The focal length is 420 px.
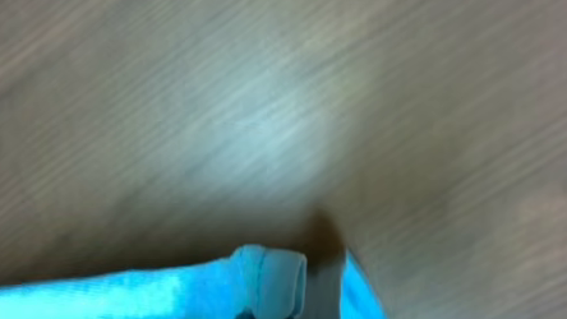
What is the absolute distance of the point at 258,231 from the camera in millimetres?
218

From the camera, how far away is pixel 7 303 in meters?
0.221

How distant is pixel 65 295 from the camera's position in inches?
8.56

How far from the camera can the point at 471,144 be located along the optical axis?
20.9cm

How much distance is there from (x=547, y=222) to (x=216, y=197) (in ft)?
0.545

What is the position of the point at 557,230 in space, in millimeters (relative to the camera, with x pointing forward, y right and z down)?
(207, 134, 35)

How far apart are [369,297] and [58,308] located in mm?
170

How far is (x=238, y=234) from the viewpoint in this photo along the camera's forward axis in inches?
8.62

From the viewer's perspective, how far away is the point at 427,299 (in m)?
0.212

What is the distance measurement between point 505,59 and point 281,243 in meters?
0.142

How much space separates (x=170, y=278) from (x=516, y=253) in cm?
17.7

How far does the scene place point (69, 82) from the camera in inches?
8.79

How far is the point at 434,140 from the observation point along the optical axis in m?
0.210

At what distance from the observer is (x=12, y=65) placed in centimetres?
22.5

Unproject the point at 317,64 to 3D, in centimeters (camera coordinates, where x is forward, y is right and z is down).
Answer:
(21.3, 1.7, -4.8)

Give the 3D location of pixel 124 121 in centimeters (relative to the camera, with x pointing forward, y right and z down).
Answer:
(22.2, -8.6, -2.0)

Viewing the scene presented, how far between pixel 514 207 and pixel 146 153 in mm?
190

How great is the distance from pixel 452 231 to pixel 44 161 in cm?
22.3
